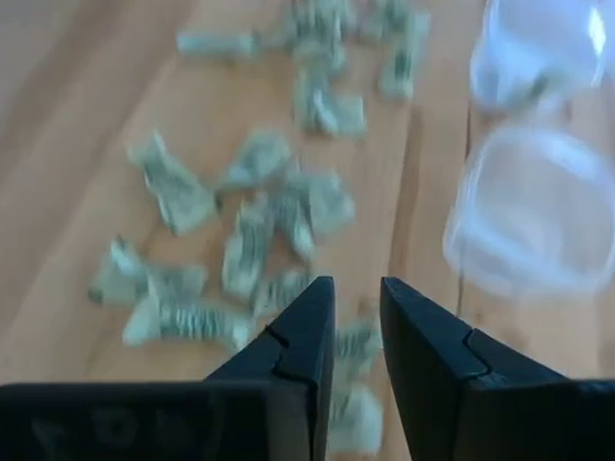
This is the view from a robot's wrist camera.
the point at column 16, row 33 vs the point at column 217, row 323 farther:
the point at column 16, row 33
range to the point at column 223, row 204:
246mm
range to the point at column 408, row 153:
282mm
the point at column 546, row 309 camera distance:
242mm
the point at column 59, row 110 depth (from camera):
263mm
